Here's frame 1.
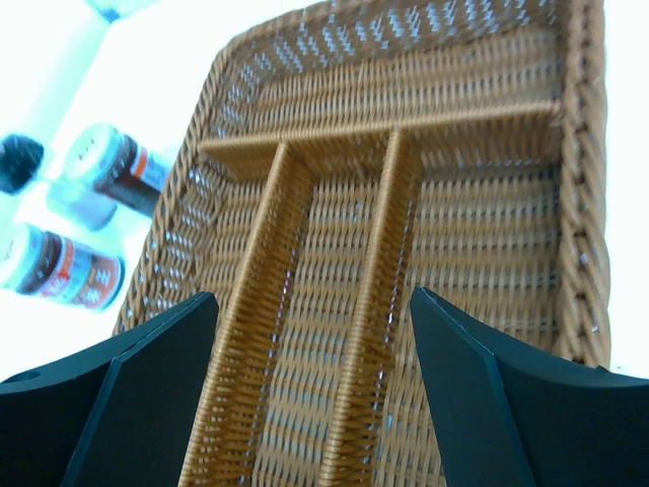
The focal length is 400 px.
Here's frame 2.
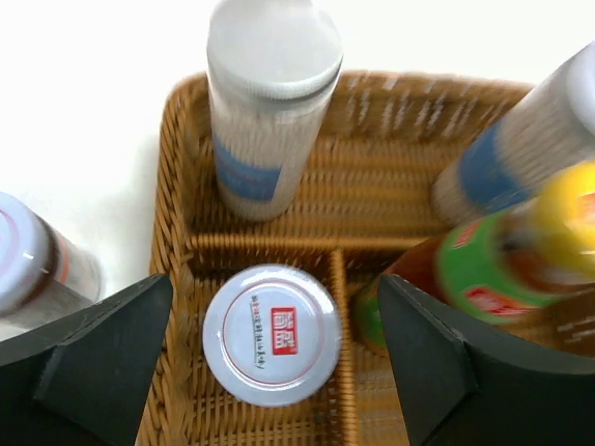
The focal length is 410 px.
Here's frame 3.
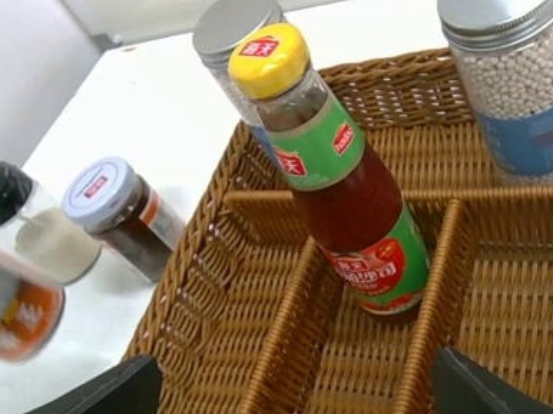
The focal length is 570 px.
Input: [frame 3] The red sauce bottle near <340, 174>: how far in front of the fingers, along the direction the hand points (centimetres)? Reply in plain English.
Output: I'd say 12cm.
